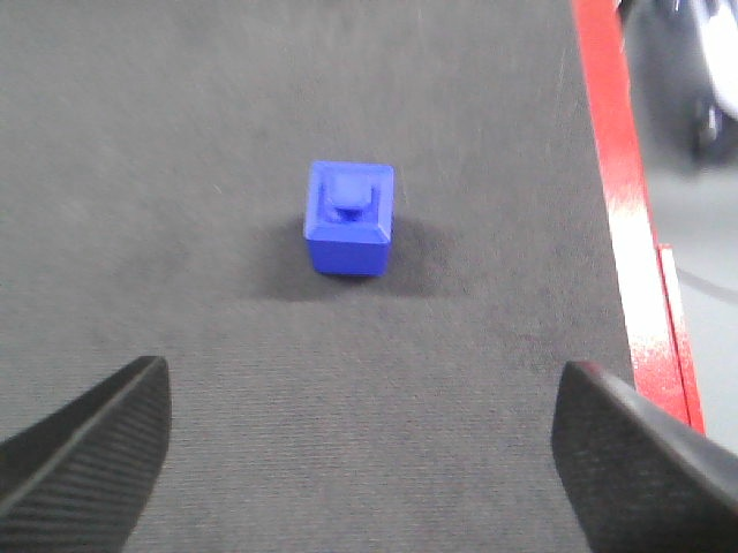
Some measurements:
Give an estimate of the distance between pixel [609, 498] and pixel [549, 80]. [inches] No need to be exact. -> 15 inches
How much distance separates the camera from pixel [574, 116] in inches? No need to be exact. -> 16 inches
I need to know which of pixel [488, 409] and pixel [609, 498] is farther from the camera. -> Pixel [488, 409]
